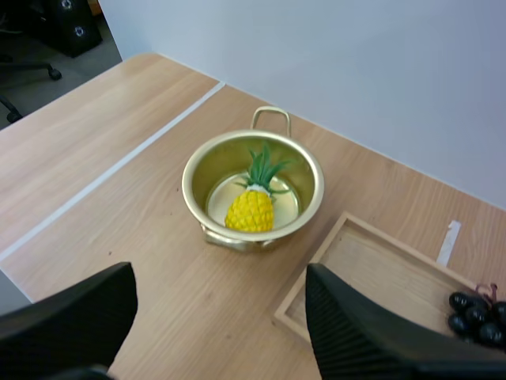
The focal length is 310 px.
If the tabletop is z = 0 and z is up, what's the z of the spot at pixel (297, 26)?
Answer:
about 14.7 centimetres
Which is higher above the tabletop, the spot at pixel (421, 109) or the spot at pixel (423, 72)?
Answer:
the spot at pixel (423, 72)
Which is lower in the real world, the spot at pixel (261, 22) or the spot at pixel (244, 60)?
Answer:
the spot at pixel (244, 60)
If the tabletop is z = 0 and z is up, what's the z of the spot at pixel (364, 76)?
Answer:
about 11.3 centimetres
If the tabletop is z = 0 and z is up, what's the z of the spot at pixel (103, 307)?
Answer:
about 25.2 centimetres
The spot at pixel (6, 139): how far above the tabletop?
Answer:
about 0.0 centimetres
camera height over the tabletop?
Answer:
about 34.8 centimetres
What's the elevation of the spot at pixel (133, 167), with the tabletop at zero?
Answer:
about 0.0 centimetres
